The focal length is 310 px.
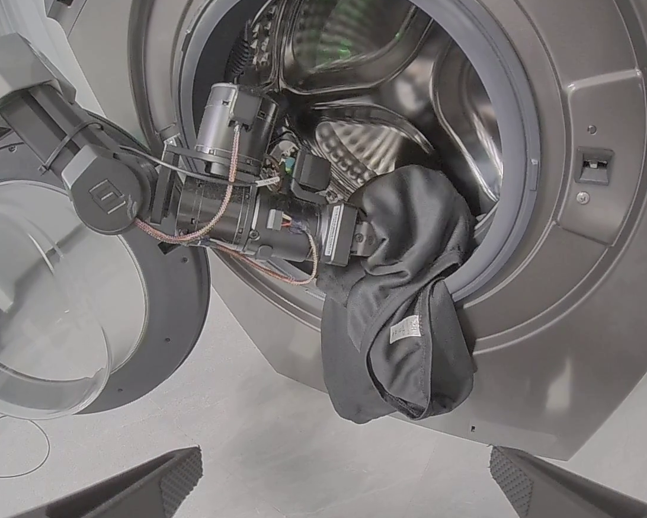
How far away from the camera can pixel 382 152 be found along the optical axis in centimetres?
51.6

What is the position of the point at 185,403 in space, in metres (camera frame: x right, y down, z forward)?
(-0.360, 0.361, 0.699)

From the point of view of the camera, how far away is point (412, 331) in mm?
268

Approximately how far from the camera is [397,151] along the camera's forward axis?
49.5 cm

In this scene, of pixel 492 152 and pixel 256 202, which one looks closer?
pixel 256 202

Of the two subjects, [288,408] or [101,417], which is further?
[101,417]

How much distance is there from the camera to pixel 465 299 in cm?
26.0

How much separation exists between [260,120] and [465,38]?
0.140m

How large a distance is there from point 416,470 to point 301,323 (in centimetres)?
31.4

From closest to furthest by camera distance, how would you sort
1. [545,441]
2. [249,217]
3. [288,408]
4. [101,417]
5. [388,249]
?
[249,217] → [388,249] → [545,441] → [288,408] → [101,417]

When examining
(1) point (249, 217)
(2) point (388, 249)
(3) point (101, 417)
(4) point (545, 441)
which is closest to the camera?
(1) point (249, 217)

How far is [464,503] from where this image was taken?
0.352 metres

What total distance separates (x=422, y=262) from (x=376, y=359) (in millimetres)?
103

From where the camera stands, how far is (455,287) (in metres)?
0.255

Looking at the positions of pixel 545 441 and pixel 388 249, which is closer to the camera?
pixel 388 249

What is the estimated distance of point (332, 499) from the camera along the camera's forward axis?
424 mm

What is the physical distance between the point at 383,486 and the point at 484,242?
17.28 inches

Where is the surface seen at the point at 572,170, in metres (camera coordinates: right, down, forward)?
(0.146, -0.057, 0.149)

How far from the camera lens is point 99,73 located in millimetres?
292

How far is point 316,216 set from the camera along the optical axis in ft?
0.838

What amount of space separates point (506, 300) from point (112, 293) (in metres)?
0.407

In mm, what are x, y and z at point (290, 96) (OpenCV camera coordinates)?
(-62, -302, 544)

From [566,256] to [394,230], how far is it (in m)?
0.139
